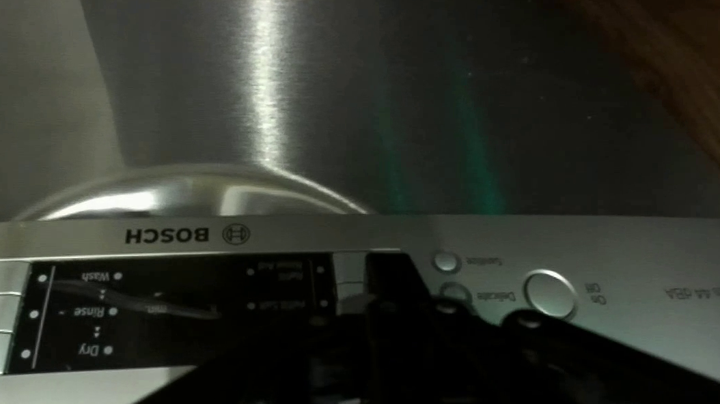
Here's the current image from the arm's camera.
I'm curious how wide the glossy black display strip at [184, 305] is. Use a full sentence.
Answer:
The glossy black display strip at [184, 305] measures 4.4 centimetres across.
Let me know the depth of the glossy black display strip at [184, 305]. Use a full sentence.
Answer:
Measured from the camera, the glossy black display strip at [184, 305] is 19.2 centimetres away.
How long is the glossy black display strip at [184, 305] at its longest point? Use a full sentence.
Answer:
End to end, the glossy black display strip at [184, 305] spans about 11.8 centimetres.
